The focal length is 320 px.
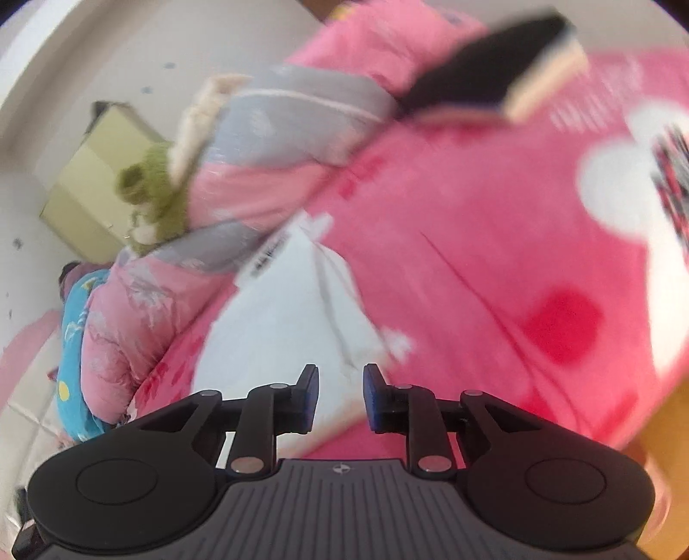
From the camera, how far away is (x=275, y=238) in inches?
23.91

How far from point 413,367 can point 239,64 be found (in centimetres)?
277.0

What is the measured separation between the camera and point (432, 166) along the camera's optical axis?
373 millimetres

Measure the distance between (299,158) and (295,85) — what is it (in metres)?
0.149

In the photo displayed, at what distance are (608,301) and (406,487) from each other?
0.163 meters

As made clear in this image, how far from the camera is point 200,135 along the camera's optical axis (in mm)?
564

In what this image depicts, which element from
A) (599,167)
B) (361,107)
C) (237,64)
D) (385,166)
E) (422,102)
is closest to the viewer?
(599,167)

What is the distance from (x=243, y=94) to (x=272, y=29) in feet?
7.596

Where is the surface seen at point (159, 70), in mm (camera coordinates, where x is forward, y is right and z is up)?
(1807, -1477, 1820)

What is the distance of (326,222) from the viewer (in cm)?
49.2

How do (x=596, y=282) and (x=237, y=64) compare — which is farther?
(x=237, y=64)

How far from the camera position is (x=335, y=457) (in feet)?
0.647

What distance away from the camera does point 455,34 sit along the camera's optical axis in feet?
1.542

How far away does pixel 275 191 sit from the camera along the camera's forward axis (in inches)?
22.71

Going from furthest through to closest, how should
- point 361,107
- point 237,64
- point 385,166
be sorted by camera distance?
point 237,64 → point 361,107 → point 385,166

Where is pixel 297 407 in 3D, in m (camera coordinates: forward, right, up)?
(0.095, -0.014, -0.035)

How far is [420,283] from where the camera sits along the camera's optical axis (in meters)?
0.249

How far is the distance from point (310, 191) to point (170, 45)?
2.523 m

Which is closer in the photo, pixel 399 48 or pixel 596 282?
pixel 596 282

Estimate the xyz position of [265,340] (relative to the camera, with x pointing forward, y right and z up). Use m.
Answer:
(0.314, -0.077, -0.045)

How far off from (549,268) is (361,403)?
0.150 meters

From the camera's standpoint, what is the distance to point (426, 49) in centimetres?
49.6

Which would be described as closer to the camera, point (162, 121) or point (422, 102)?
point (422, 102)
